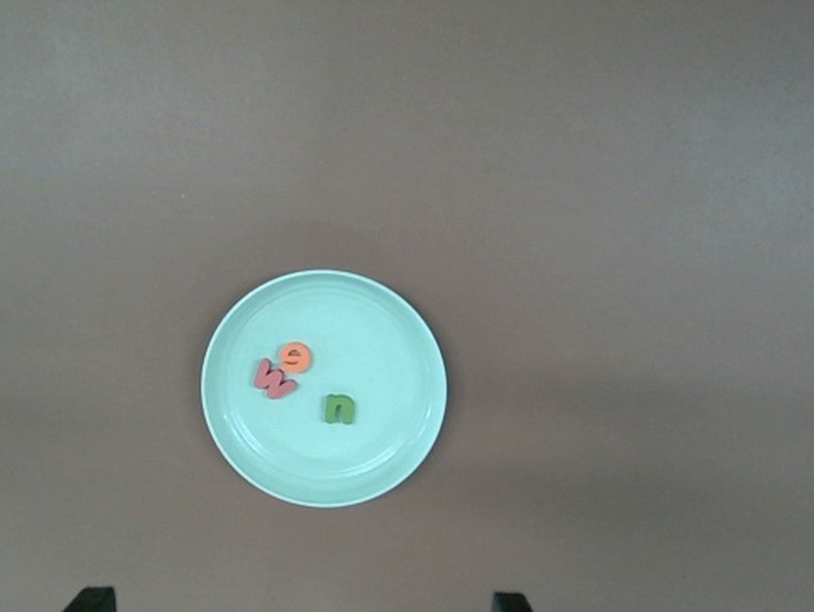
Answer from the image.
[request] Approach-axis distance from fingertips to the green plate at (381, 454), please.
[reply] About 14.9 inches along the axis.
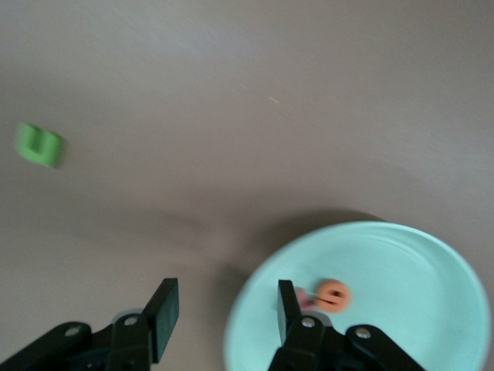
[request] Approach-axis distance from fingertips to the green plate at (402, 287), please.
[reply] About 2.7 inches along the axis.
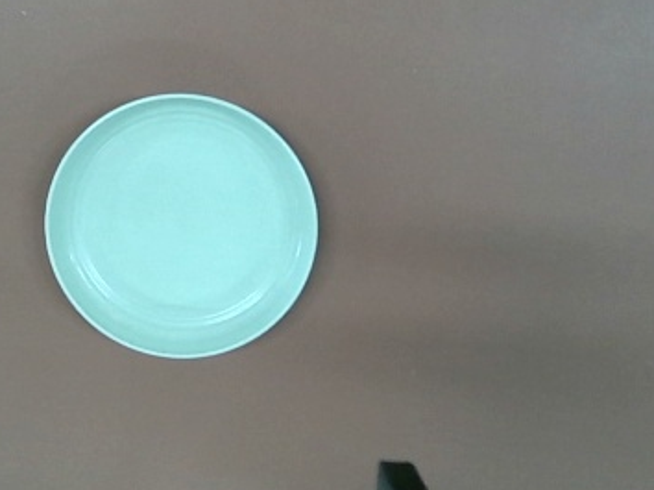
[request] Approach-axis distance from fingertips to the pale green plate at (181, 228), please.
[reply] About 15.0 inches along the axis.
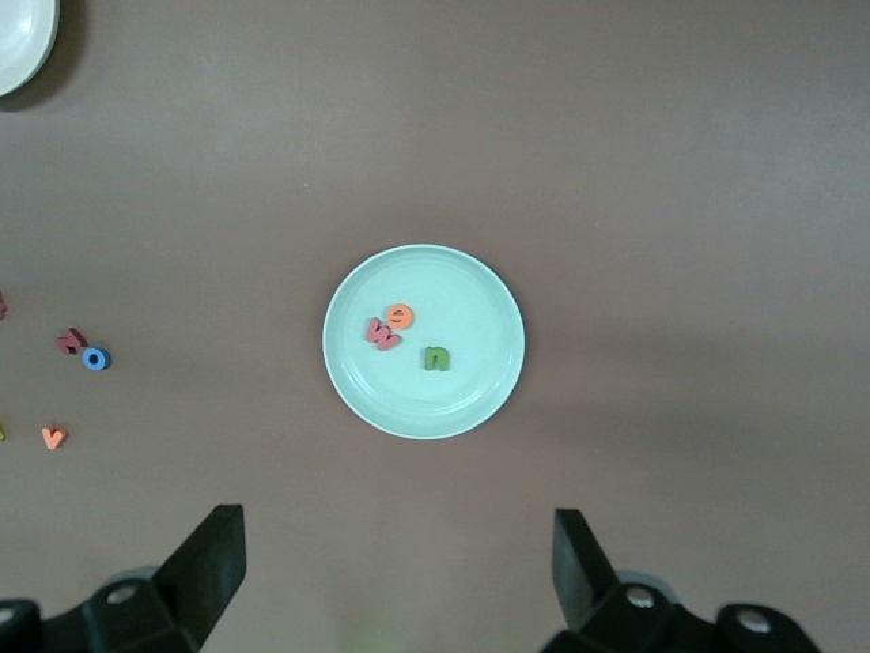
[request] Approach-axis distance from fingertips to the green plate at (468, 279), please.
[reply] About 14.2 inches along the axis.
